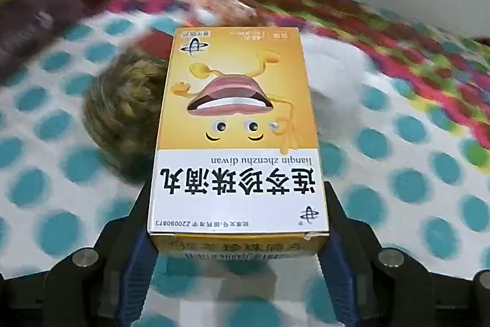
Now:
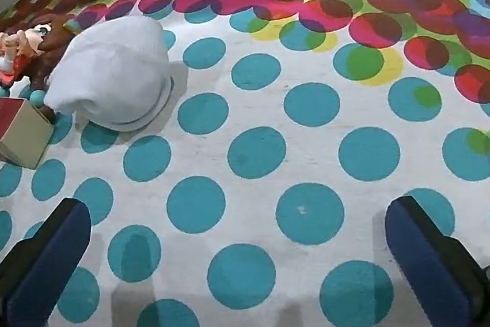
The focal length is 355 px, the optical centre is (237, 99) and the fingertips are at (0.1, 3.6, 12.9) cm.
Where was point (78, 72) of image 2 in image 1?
[326, 72]
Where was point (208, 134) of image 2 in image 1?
[375, 160]
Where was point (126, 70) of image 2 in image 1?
[347, 87]
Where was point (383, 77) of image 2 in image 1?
[487, 169]
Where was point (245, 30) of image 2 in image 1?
[402, 95]
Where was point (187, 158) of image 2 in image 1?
[359, 172]
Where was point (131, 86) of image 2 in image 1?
[345, 101]
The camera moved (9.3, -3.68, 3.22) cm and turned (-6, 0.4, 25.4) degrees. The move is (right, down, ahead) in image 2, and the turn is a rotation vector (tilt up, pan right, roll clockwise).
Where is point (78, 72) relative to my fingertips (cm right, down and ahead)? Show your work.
In image 1: (326, 72)
Lens distortion: noticeable, but triangulation still works here
With the camera's turn undone = (326, 72) rotated by (6, -0.4, -25.4) degrees = (296, 0)
Disparity in x = 296 − 78 = 218 px
Pixels from centre = 296 − 237 = 59 px
Depth = (focal length × move right − pixels from centre × move ahead) ÷ disparity = (355 × 9.3 − 59 × 3.22) ÷ 218 = (3301.5 − 189.98) ÷ 218 = 3111.52 ÷ 218 = 14.3 cm
Right of the camera ≈ -6.9 cm
Down from the camera ≈ -1.1 cm
From the fingertips = (right, down, depth) − fingertips = (-6.9, -1.1, 14.3) − (0.1, 3.6, 12.9) = (-7.0, -4.7, 1.4) cm
Between the fingers? no
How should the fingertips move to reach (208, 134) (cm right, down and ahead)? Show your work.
In image 1: (375, 160)
Lens distortion: too large to triangulate
Estimated depth ≈ 15.7 cm
Right of the camera = (x − centre x) × depth ÷ focal length = (208 − 237) × 15.7 ÷ 355 = -1.3 cm
Down from the camera = (y − centre y) × depth ÷ focal length = (134 − 99) × 15.7 ÷ 355 = 1.5 cm
From the fingertips = (right, down, depth) − fingertips = (-1.3, 1.5, 15.7) − (0.1, 3.6, 12.9) = (-1.4, -2.1, 2.8) cm
Between the fingers? no
